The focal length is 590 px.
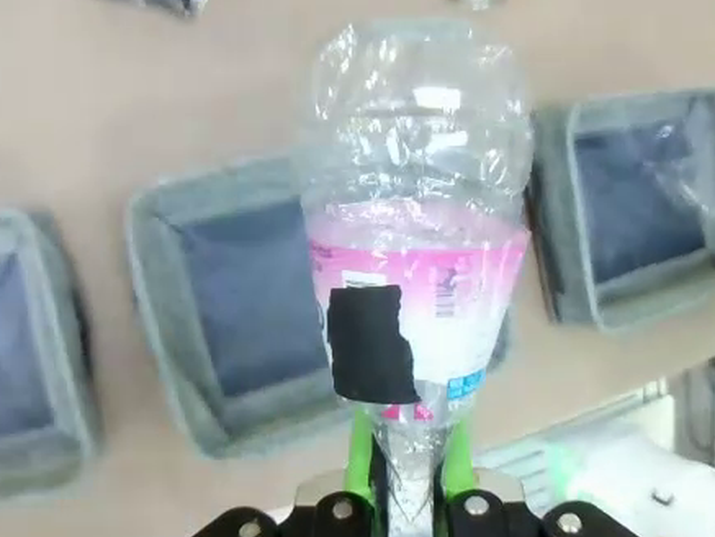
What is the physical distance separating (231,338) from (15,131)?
26.1 cm

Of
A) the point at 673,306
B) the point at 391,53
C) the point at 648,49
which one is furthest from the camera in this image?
the point at 648,49

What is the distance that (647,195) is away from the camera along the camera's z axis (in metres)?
0.61

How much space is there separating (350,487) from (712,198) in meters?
0.68

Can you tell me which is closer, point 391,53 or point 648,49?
point 391,53

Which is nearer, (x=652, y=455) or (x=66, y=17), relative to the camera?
(x=66, y=17)

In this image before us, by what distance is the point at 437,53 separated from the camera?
0.356ft

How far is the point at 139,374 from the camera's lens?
1.589ft

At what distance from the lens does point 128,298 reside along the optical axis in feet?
1.57

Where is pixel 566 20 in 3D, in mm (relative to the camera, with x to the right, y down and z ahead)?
(222, -267, 573)

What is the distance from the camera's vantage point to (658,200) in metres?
0.61

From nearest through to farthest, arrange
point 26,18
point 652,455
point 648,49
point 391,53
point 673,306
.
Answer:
point 391,53, point 26,18, point 673,306, point 648,49, point 652,455

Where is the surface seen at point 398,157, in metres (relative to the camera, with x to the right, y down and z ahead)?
(0.007, -0.020, 0.107)

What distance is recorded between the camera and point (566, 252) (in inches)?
20.73

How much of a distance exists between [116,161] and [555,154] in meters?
0.38

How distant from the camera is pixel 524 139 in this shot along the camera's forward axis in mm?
111

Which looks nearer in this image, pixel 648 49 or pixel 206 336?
pixel 206 336

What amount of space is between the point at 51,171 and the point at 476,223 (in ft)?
1.48

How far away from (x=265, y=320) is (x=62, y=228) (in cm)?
19.2

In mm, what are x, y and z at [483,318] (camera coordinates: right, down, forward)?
(25, 10, 114)

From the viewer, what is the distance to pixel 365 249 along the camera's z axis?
0.11m

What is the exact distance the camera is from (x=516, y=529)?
0.10 metres

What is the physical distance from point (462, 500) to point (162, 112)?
1.476 feet
